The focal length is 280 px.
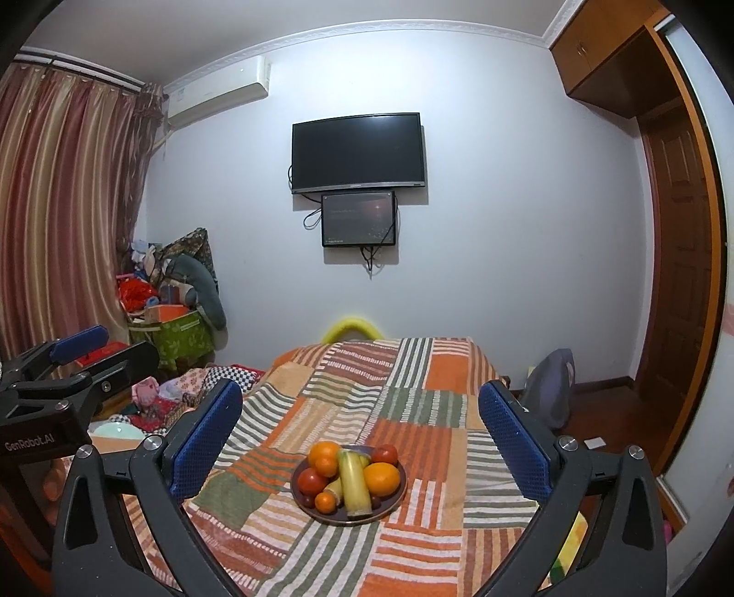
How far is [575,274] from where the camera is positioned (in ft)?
4.455

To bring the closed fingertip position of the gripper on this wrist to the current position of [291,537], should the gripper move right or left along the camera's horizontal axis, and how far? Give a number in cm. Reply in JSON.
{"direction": "left", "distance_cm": 9.7}

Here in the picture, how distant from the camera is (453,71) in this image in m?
1.228

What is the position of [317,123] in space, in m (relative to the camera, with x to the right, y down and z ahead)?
(-0.236, -1.033, 1.370)

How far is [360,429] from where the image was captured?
0.575 meters

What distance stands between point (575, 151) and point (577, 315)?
1.057 m

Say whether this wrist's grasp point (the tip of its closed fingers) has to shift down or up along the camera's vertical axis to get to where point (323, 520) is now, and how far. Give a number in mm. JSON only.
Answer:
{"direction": "down", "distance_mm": 289}

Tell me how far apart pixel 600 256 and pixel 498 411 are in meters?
1.943

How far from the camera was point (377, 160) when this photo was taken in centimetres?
137.0

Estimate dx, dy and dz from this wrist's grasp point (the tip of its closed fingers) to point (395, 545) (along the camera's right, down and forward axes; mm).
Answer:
(48, 292, 152)

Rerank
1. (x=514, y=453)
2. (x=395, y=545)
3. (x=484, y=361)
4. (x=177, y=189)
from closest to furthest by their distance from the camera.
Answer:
(x=514, y=453) < (x=395, y=545) < (x=484, y=361) < (x=177, y=189)

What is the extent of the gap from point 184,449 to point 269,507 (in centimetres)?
40.8

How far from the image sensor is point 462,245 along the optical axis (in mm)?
1459

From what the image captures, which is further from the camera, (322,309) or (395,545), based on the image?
(322,309)

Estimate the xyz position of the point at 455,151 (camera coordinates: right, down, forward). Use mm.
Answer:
(538, -855, 1353)

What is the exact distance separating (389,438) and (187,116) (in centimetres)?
234.2

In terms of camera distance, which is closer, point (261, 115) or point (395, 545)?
point (395, 545)

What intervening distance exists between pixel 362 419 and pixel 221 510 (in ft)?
1.227

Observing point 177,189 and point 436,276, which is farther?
point 177,189

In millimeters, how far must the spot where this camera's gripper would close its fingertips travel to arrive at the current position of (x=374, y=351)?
762

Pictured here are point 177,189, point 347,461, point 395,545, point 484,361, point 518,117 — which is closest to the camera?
point 395,545

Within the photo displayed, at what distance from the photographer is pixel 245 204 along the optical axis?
1.609 metres

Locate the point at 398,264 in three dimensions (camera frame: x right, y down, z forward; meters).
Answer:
(0.219, -0.218, 1.538)

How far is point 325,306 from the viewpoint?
5.436ft

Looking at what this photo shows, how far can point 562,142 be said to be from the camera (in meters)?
1.202

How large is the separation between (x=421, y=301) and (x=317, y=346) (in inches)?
32.88

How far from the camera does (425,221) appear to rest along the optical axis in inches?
57.71
